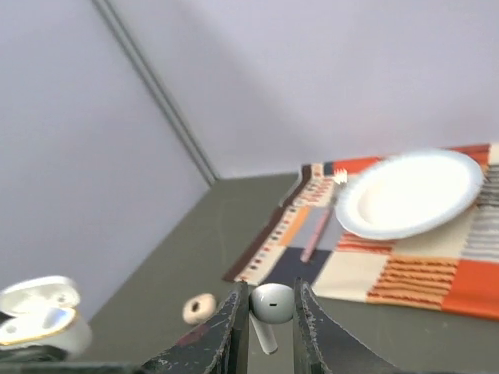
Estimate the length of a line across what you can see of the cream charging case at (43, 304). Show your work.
Actual span ~ 4.1 cm
Edges: (40, 345), (46, 277)
Apparent span = sqrt((46 - 40)**2 + (345 - 277)**2) = 68 px
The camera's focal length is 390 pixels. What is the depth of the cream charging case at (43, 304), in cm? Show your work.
Distance = focal length * actual span / apparent span = 390 * 4.1 / 68 = 23.5 cm
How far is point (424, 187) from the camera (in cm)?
59.3
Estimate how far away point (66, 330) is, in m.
0.233
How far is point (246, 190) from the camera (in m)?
0.888
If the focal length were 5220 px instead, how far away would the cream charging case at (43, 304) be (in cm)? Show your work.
Distance = focal length * actual span / apparent span = 5220 * 4.1 / 68 = 314.7 cm
